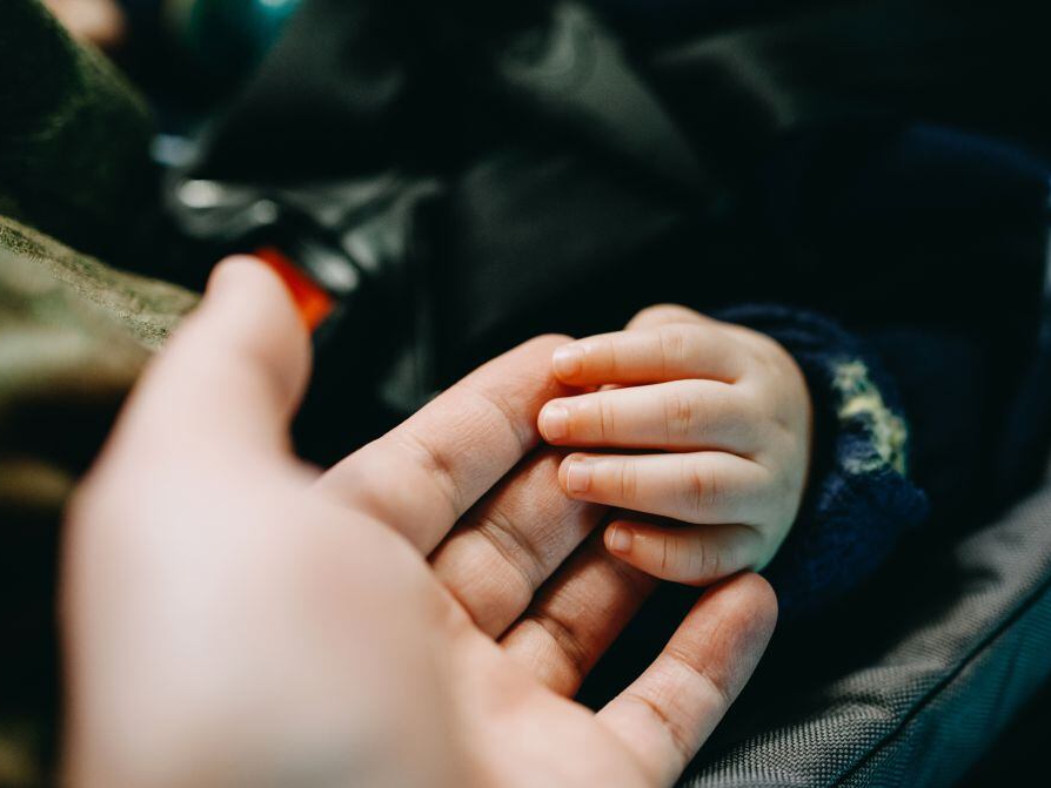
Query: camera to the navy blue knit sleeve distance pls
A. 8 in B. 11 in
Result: A. 8 in
